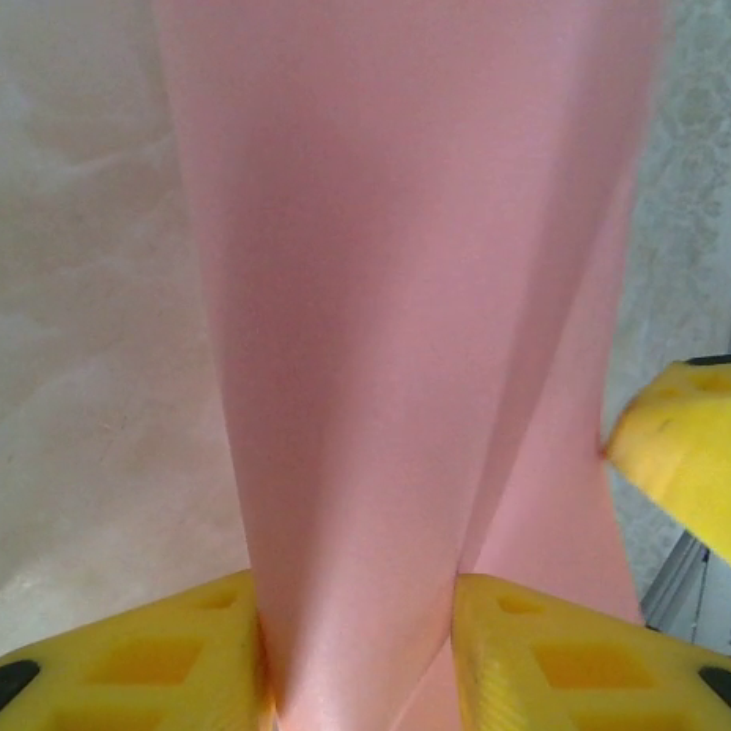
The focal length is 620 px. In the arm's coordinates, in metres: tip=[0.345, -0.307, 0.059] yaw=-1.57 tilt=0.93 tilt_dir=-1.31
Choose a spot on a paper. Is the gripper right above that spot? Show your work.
Paper: pixel (405, 309)
Spot straight below the gripper: (196, 521)
Error right in the image ≈ 0.050 m
Error up in the image ≈ 0.037 m
Image right, in the arm's axes = (cos(yaw), sin(yaw)) = (cos(-1.57), sin(-1.57)) = (0.001, -1.000)
Image up, in the arm's axes = (-sin(yaw), cos(yaw)) = (1.000, 0.001)
Move = error right * image right + error up * image up = 0.050 * (0.001, -1.000) + 0.037 * (1.000, 0.001) = (0.037, -0.050) m
Goal = tip + move = (0.345, -0.307) + (0.037, -0.050) = (0.382, -0.357) m
Distance to move = sqrt(0.037^2 + (-0.050)^2) = 0.062 m
Lined up (within 0.02 m)? 0.062 >= 0.02, so no
